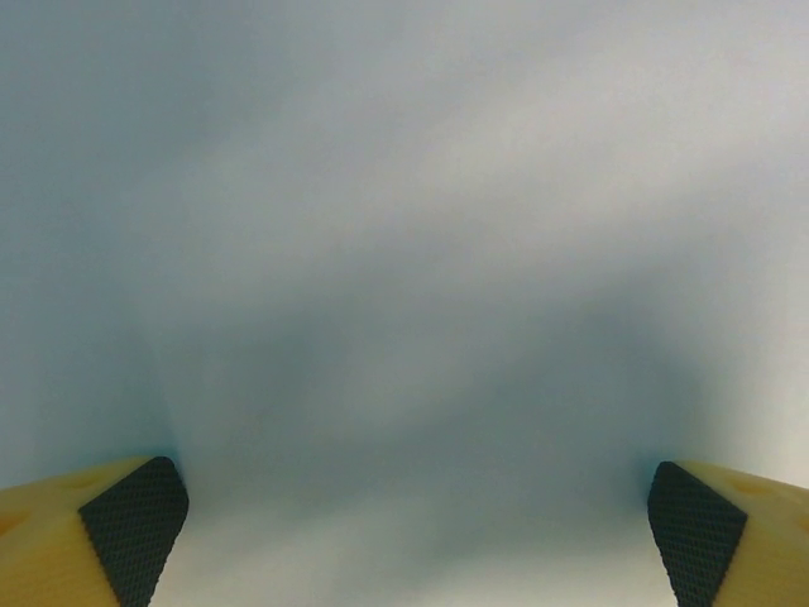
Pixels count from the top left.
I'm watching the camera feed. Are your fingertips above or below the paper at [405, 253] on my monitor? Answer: The fingertips appear below the paper at [405, 253] in the picture.
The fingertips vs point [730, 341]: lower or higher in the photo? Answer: The fingertips are lower in the photo.
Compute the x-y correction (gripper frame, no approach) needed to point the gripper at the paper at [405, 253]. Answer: The gripper should go 0.1 cm left and 4.0 cm up.
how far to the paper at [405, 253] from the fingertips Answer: 4.3 cm in a straight line.
